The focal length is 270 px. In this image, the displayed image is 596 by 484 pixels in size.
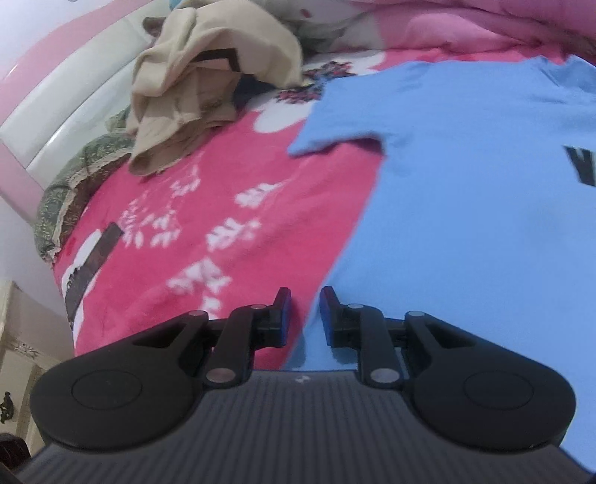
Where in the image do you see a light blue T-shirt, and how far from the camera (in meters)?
(466, 194), 0.163 meters

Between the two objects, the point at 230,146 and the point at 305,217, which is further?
the point at 230,146

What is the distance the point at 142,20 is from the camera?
0.695m

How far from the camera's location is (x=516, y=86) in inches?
7.84

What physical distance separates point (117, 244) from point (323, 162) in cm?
29.6

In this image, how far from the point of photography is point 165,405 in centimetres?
4.4

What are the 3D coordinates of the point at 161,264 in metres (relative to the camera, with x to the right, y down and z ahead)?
(-0.136, 0.033, 0.248)

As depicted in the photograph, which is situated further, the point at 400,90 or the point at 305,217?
the point at 400,90

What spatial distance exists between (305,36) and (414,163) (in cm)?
37.0

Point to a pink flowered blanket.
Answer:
(224,209)

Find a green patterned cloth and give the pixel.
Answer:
[75,186]

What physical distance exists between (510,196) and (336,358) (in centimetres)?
15.1

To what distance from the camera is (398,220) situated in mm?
175

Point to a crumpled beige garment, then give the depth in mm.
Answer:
(209, 75), 364 mm

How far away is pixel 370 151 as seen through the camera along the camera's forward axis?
227 millimetres

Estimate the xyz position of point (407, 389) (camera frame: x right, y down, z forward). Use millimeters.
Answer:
(24, 36, 52)

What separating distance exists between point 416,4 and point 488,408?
447mm

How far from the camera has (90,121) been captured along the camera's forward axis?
70.6 cm

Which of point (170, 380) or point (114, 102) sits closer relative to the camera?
point (170, 380)

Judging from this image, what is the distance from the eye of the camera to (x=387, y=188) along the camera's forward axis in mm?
195

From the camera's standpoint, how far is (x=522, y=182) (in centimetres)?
14.6
